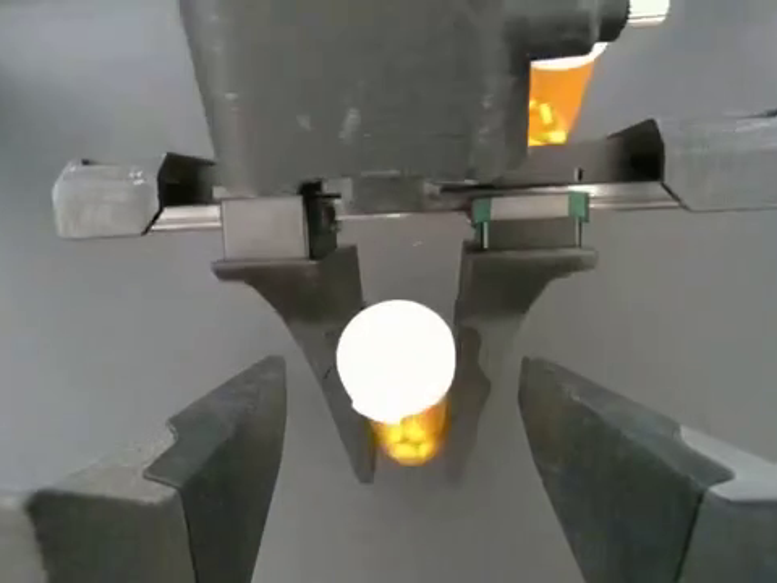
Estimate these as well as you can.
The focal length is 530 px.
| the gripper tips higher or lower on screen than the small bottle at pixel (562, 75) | lower |
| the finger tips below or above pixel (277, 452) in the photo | above |
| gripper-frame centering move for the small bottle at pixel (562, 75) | right: 8.1 cm, up: 6.9 cm |
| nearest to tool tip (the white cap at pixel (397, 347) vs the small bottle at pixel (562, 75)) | the white cap |
